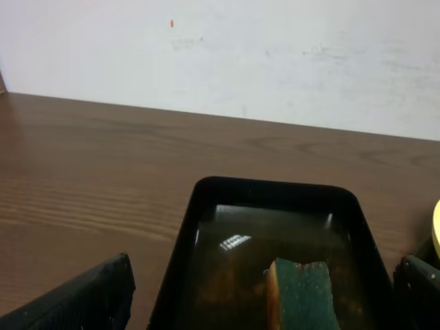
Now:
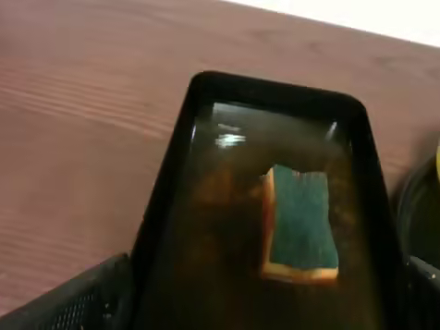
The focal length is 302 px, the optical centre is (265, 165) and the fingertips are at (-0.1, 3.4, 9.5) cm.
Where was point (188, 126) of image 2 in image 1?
[192, 228]
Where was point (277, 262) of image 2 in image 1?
out of view
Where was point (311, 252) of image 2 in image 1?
out of view
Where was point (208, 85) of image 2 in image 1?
[210, 189]
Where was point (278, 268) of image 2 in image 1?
out of view
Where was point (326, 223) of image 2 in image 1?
[332, 314]
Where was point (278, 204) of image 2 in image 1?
[282, 298]
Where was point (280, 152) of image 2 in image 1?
[281, 246]
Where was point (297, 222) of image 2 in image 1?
[302, 315]
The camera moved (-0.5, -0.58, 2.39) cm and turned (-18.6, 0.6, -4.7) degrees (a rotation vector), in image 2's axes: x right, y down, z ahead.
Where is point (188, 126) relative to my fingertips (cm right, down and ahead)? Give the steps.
In image 1: (192, 228)
Lens distortion: small
Corrected for the turn = (192, 228) rotated by (18.6, -0.6, 4.7) degrees = (189, 123)
Disparity in y = 123 - 126 = -3 px, too small to triangulate
Estimated depth ≈ 29.7 cm
Right of the camera = (x - centre x) · depth / focal length = (188 - 265) · 29.7 / 302 = -7.6 cm
Down from the camera = (y - centre y) · depth / focal length = (126 - 165) · 29.7 / 302 = -3.8 cm
Offset = (right, down, depth) - fingertips = (-7.6, -3.8, 29.7) - (-0.1, 3.4, 9.5) = (-7.5, -7.2, 20.2) cm
Is that point where the fingertips would close? no
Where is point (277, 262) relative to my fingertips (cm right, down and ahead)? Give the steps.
In image 1: out of view, so can't triangulate
Estimated depth ≈ 21.1 cm
Right of the camera = (x - centre x) · depth / focal length = (277 - 265) · 21.1 / 302 = 0.8 cm
Down from the camera = (y - centre y) · depth / focal length = (262 - 165) · 21.1 / 302 = 6.8 cm
Offset = (right, down, depth) - fingertips = (0.8, 6.8, 21.1) - (-0.1, 3.4, 9.5) = (0.9, 3.4, 11.6) cm
Is that point where the fingertips would close? no
